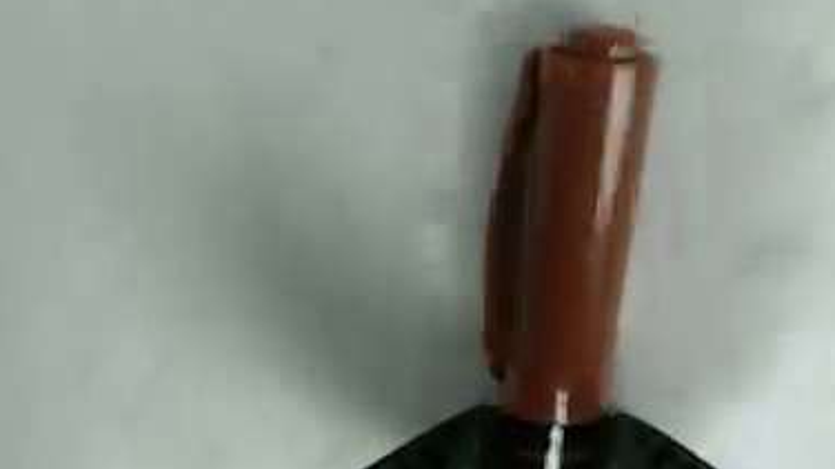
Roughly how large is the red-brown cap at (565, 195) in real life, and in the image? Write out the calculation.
Actual size ≈ 4.6 cm
Endpoints: (532, 418), (591, 24)
Size in pixels = sqrt((591 - 532)^2 + (418 - 24)^2) = 398 px
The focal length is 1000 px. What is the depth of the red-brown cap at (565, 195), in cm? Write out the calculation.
Depth = focal length * actual size / size in pixels = 1000 * 4.6 / 398 = 11.6 cm
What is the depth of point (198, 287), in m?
0.117
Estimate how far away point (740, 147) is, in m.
0.114
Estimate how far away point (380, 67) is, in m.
0.109
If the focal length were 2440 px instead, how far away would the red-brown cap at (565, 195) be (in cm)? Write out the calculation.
Depth = focal length * actual size / size in pixels = 2440 * 4.6 / 398 = 28.2 cm
